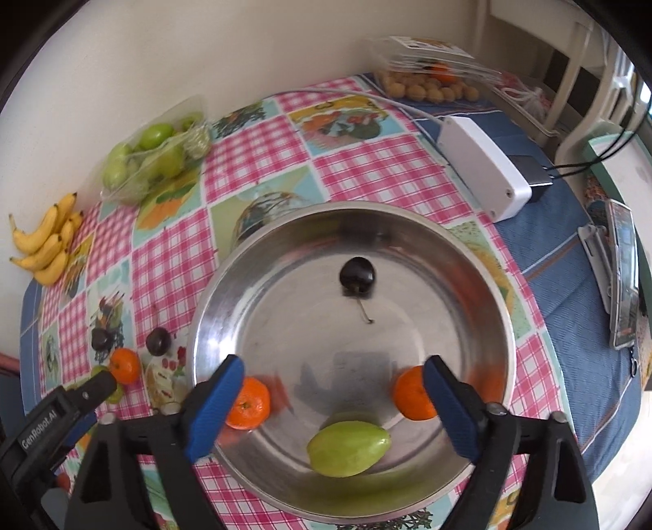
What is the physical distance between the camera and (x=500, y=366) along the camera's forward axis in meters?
0.138

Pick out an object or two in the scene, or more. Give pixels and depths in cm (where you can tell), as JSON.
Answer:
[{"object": "steel bowl", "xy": [454, 279], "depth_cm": 17.3}, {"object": "phone", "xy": [623, 277]}, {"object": "white box", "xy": [485, 167], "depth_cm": 17.9}, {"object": "green mango", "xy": [349, 448], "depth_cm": 12.9}, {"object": "cherry", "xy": [357, 274], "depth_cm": 17.9}]

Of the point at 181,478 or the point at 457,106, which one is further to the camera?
the point at 457,106

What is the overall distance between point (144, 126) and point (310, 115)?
10.56 inches

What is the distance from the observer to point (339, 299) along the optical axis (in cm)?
19.5

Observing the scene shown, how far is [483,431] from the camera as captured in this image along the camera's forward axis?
5.7cm

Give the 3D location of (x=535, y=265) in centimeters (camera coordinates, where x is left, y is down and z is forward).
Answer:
(-19.8, -2.1, 18.2)

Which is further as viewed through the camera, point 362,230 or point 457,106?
point 457,106

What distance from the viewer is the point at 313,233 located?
0.195m

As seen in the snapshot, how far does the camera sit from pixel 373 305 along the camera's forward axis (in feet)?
0.624

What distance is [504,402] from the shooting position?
0.406 feet

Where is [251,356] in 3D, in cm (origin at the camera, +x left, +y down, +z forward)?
(6.4, 5.5, 18.9)

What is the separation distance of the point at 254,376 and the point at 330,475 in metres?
0.096

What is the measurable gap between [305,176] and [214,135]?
19.1 cm

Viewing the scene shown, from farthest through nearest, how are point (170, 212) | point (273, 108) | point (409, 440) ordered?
point (273, 108) > point (170, 212) > point (409, 440)

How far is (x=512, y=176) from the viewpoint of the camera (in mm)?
161

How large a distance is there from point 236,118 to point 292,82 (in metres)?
0.107

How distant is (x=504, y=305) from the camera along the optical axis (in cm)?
14.4
